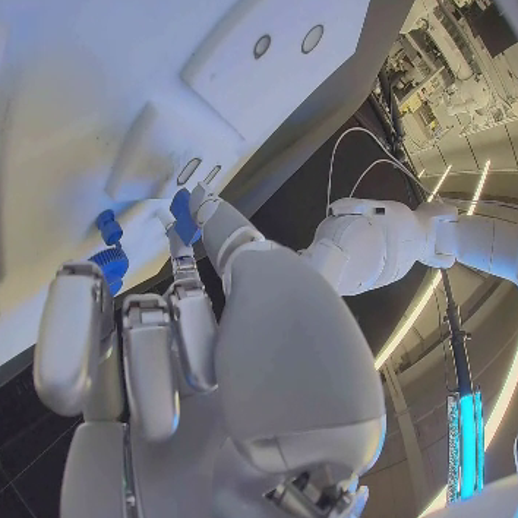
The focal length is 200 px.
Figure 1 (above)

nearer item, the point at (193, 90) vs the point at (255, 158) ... point at (193, 90)
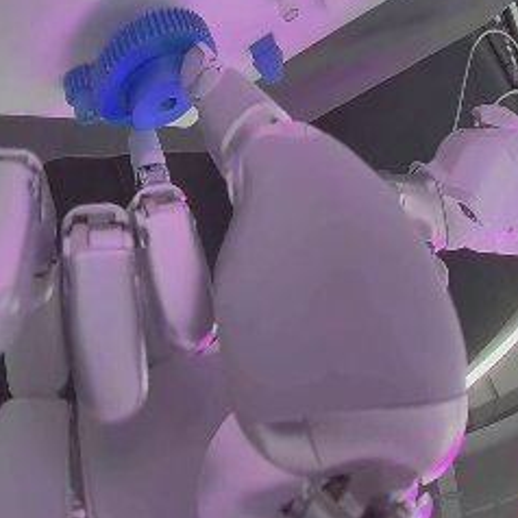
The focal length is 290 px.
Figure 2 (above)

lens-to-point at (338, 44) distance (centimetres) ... 24
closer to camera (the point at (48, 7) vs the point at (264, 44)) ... point at (48, 7)
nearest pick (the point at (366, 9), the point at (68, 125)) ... point at (68, 125)
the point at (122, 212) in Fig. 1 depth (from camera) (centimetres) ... 12
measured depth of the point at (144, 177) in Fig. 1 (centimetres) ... 10
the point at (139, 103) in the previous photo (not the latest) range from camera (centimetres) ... 7
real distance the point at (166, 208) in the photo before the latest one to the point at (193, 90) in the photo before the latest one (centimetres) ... 10
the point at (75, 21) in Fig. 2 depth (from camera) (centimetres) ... 9
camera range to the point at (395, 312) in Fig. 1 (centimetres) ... 112
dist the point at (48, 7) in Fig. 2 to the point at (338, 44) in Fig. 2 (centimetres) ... 25
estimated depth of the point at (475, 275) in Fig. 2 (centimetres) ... 100
